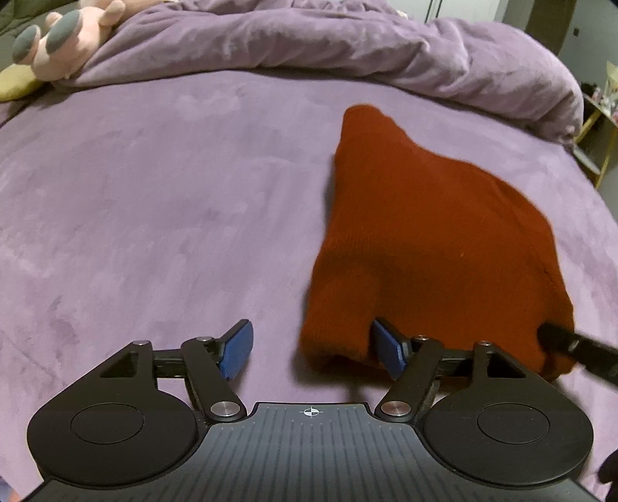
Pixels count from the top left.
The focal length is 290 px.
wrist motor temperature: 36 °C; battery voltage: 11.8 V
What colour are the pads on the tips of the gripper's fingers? The fingertip pads are blue.
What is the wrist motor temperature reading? The wrist motor temperature is 36 °C.
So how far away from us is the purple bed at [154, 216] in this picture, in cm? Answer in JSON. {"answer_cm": 22.5}
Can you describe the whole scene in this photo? A folded piece of rust-coloured fabric lies on a bed covered in light purple bedding. A black gripper with blue-tipped fingers reaches in from the bottom edge, and a plush toy sits in the top left corner.
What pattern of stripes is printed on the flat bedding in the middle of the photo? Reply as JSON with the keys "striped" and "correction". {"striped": false, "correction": "The bedding is plain, with no stripes."}
